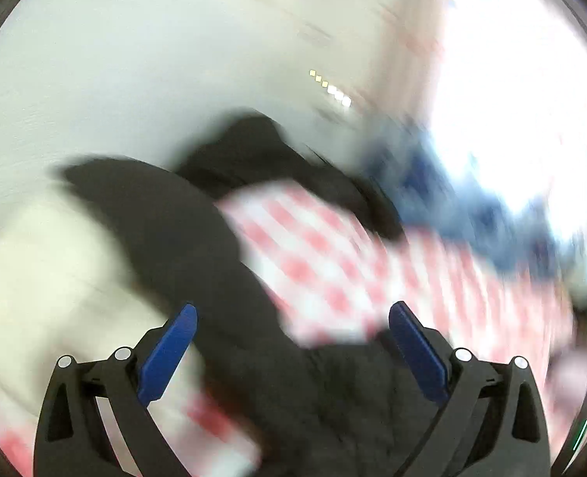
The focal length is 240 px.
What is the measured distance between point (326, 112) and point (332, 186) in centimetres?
44.6

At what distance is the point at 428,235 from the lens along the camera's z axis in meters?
0.945

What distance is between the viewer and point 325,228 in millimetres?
656

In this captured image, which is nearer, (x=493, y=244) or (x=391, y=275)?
(x=391, y=275)

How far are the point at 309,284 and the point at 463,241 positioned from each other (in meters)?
0.891

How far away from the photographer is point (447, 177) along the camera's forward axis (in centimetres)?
86.1

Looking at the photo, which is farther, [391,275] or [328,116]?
[328,116]

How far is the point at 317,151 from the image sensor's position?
102.6cm

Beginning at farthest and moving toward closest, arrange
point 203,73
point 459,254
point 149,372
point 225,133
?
point 459,254 → point 225,133 → point 203,73 → point 149,372

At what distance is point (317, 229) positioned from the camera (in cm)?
63.7

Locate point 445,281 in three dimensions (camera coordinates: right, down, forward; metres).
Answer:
(0.552, 0.156, 0.733)

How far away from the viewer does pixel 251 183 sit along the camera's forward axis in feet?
1.811

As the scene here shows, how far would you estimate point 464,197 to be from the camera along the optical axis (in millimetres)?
867

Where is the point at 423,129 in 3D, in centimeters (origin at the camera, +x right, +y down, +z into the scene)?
(53.6, -44.7, 81.3)

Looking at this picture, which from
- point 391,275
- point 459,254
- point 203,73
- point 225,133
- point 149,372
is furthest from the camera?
point 459,254

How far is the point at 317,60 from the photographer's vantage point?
87.0 cm

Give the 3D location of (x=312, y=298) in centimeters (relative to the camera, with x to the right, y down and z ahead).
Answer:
(4.0, 12.6, 49.1)

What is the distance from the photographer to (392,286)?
66.6 cm

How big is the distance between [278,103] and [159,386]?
3.767 feet

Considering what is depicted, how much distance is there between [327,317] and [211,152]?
0.465 metres

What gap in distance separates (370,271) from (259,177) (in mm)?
419

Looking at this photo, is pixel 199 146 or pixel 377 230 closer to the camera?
pixel 199 146

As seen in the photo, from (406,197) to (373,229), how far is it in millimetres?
250
